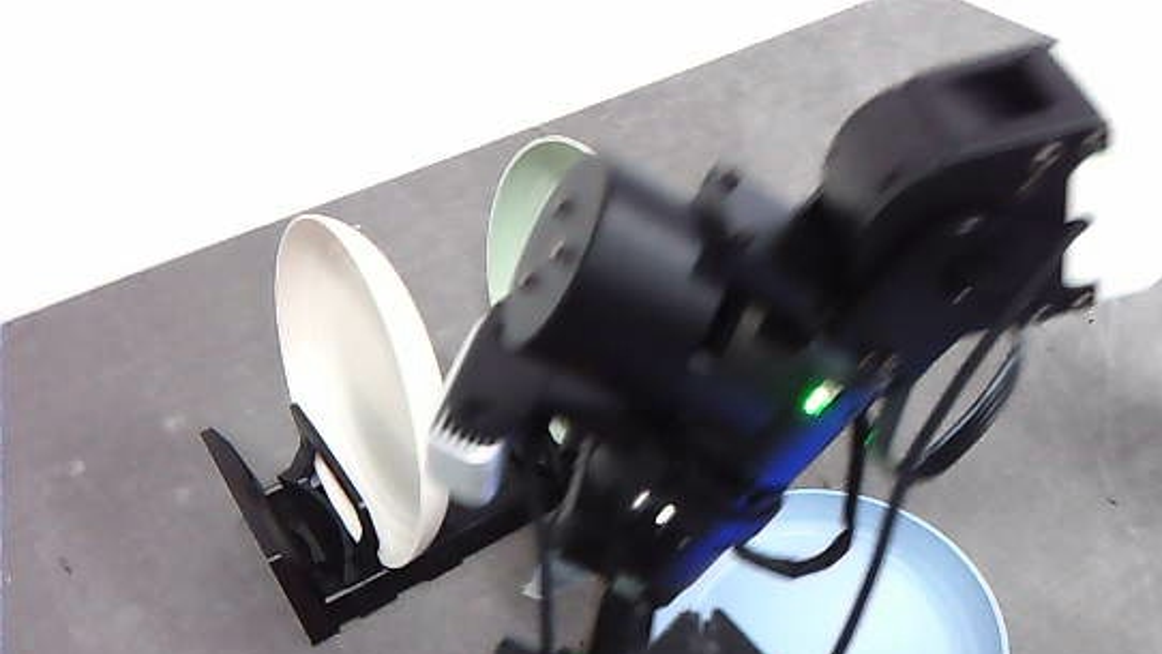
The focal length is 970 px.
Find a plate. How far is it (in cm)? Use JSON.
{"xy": [359, 363], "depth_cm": 58.2}
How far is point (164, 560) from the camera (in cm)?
60.0
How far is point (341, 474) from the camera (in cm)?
54.6
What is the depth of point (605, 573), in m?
0.341
